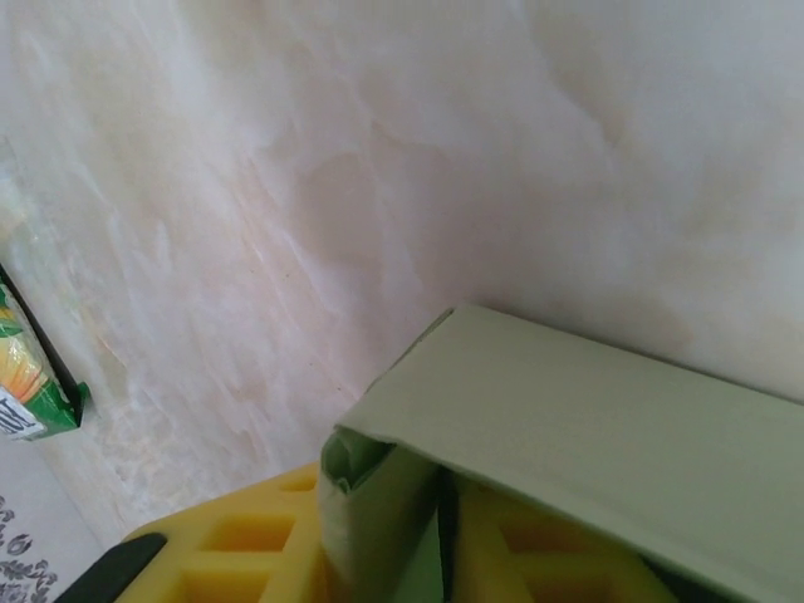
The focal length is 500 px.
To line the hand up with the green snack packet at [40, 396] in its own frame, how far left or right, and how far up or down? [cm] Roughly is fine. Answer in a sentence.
Move the gripper 17 centimeters left and 7 centimeters down.

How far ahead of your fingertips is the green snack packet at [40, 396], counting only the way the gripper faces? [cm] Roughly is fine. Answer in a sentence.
That'd be 12 centimeters.

